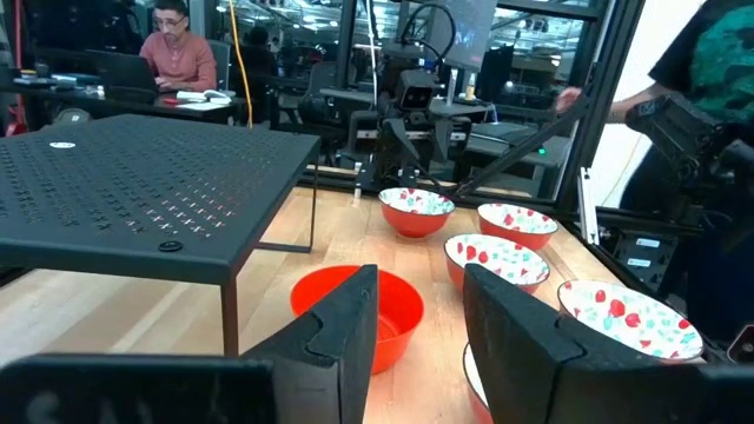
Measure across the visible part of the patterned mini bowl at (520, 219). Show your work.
Actual size: about 12.0 cm
Edge pixels: (479, 212), (551, 236)
Size in the image = sqrt((551 - 479)^2 + (236 - 212)^2) = 76 px
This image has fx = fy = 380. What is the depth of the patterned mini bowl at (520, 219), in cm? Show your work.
Distance = focal length * actual size / size in the image = 380 * 12.0 / 76 = 60.0 cm
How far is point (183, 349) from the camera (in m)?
0.323
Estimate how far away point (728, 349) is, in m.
0.400
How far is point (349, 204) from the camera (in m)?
0.703
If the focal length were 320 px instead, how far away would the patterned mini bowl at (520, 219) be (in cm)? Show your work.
Distance = focal length * actual size / size in the image = 320 * 12.0 / 76 = 50.5 cm
